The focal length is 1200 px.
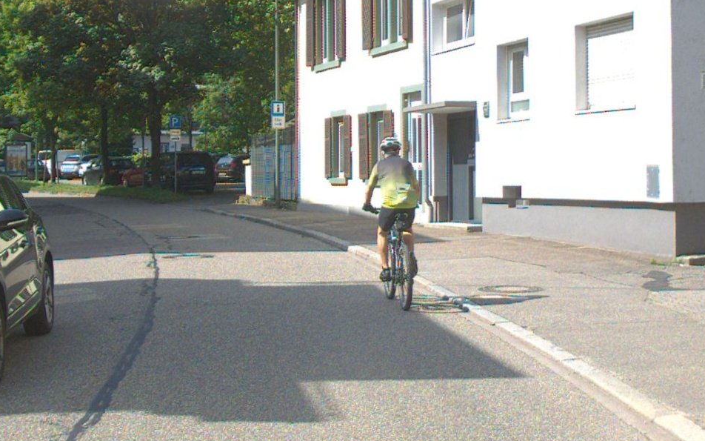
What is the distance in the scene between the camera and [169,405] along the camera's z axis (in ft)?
25.4

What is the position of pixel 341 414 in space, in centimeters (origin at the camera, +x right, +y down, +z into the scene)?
(-7, 114, 744)

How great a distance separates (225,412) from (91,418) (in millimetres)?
821

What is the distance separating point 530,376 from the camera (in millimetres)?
8851

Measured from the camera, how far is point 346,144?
3075 cm

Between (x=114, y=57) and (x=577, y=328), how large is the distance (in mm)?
38752

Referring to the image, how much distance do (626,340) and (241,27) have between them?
3826 centimetres

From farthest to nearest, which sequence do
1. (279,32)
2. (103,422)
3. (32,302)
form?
1. (279,32)
2. (32,302)
3. (103,422)

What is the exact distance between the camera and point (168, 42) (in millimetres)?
43854

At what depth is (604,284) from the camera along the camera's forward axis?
14579 mm

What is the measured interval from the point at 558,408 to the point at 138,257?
12781 mm

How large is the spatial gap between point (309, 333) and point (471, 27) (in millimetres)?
14502

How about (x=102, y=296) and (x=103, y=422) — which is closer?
(x=103, y=422)

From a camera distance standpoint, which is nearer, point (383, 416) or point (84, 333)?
point (383, 416)

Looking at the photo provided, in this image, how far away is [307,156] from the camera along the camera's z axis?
33928 mm

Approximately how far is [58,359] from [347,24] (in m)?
22.0

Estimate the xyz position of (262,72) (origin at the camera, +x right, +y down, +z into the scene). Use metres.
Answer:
(-4.02, -6.32, 53.47)

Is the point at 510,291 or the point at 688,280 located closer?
the point at 510,291

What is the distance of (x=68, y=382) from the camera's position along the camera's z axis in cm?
856

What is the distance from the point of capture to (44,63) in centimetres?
4769

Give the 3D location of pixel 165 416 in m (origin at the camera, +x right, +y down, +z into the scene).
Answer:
(-1.14, 1.13, 7.34)

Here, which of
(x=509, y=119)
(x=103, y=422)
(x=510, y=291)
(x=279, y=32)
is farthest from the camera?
(x=279, y=32)

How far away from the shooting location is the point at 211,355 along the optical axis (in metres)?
9.72
